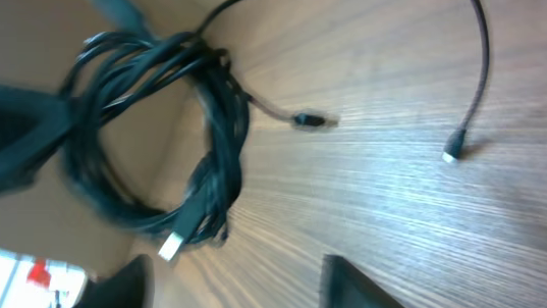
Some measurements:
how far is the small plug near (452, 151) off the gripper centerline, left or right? 6.2 inches right
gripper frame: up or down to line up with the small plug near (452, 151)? down
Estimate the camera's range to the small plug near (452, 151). approximately 9.7 inches
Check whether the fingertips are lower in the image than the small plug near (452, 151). yes
